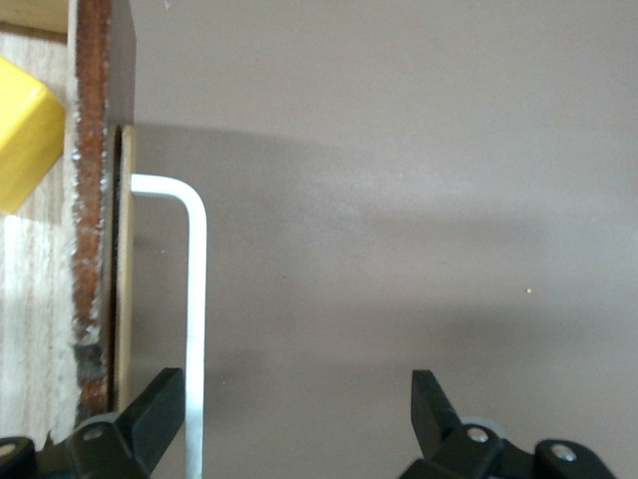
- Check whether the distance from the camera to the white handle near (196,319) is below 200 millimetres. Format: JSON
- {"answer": true}
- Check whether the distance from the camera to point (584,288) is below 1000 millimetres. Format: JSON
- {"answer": true}
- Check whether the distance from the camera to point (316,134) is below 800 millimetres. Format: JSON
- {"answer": true}
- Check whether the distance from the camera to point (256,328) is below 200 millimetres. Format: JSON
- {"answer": false}
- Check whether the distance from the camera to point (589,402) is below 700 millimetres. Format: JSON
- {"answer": true}
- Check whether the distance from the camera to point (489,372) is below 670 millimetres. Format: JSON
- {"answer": true}
